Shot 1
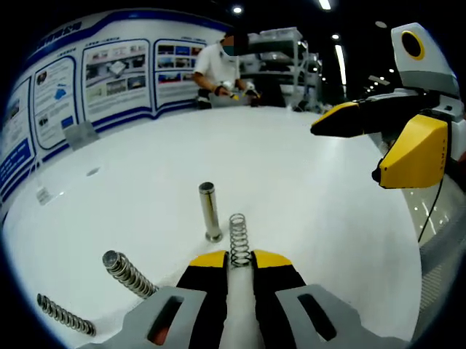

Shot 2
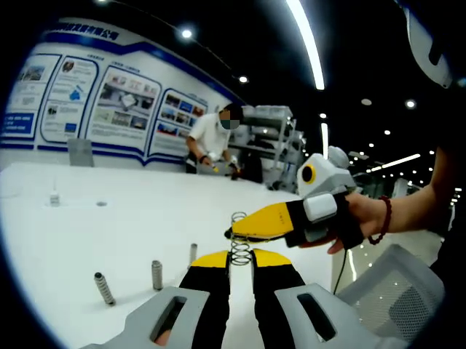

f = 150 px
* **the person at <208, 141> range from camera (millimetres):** 1576
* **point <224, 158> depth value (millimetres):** 1840
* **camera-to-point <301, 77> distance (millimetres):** 2438
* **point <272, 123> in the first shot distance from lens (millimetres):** 607
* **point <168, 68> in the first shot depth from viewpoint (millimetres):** 1643
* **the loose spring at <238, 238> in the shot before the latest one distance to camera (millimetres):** 137
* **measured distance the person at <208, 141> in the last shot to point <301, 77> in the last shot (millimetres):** 2482
